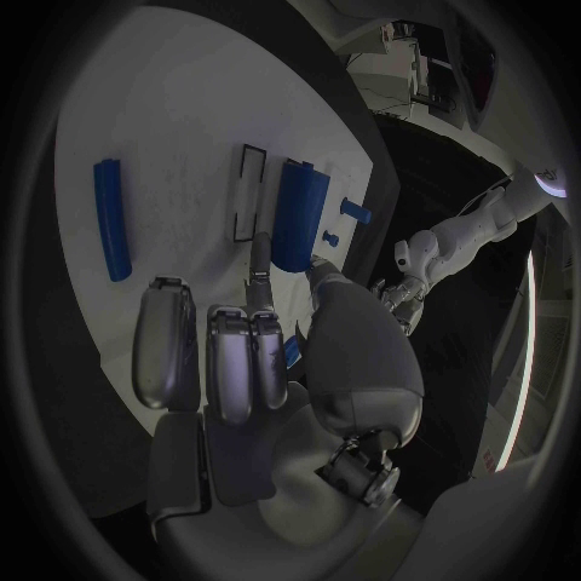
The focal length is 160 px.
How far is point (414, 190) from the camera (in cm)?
88.4
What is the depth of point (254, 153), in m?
0.096
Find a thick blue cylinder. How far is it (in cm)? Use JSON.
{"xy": [303, 190], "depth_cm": 10.3}
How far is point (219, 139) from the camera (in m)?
0.085
